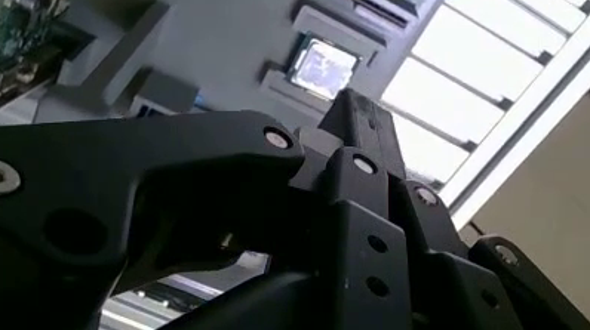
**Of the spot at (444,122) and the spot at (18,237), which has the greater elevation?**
The spot at (18,237).

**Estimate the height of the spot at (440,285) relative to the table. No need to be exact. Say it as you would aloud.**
Twenty-eight centimetres.

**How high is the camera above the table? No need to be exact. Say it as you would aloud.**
Thirty-five centimetres.

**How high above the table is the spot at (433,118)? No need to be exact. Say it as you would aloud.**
Zero centimetres.

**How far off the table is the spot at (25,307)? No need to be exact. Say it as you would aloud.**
Thirty-one centimetres.

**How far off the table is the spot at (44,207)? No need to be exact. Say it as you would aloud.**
Thirty centimetres.

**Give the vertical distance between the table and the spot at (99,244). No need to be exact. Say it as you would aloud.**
Thirty centimetres.

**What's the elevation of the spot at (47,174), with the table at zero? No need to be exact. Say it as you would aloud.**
Twenty-nine centimetres.

